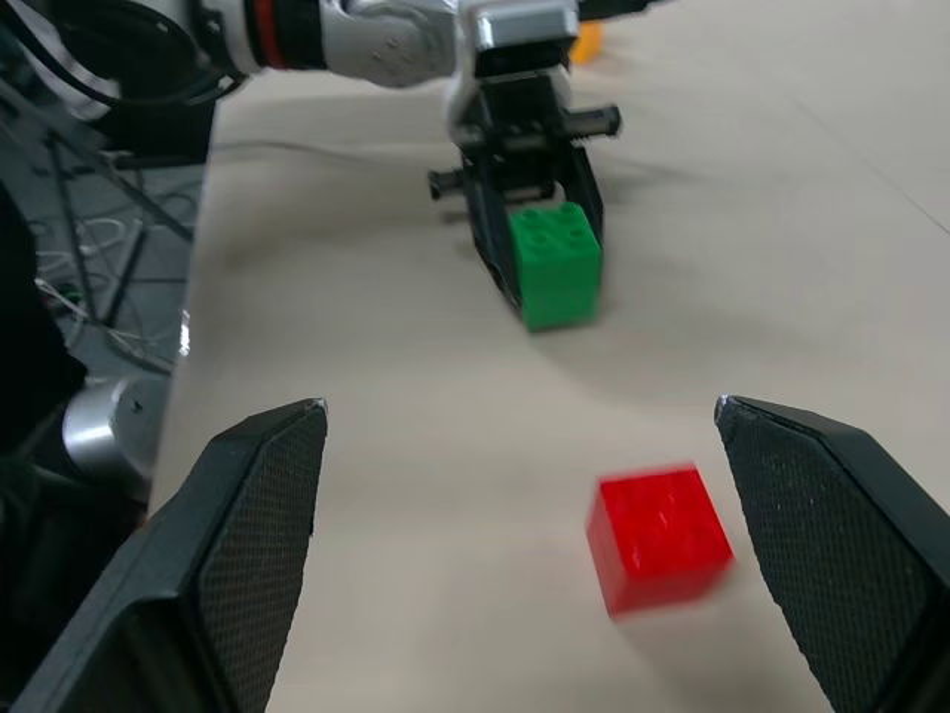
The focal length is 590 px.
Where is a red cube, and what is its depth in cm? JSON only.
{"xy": [661, 550], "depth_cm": 15.8}
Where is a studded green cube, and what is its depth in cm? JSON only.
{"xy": [558, 259], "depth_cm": 22.9}
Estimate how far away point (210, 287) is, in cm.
29.5
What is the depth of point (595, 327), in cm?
26.1
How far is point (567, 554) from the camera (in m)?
0.196
